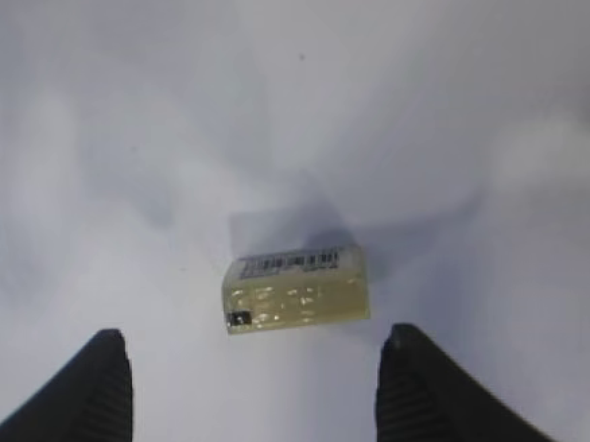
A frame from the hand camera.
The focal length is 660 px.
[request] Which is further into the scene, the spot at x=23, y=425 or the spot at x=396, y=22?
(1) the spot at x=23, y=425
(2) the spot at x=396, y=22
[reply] 2
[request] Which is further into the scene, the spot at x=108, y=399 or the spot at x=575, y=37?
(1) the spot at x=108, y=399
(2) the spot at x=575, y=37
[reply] 2
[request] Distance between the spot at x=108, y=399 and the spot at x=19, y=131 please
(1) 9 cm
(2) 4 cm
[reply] 1
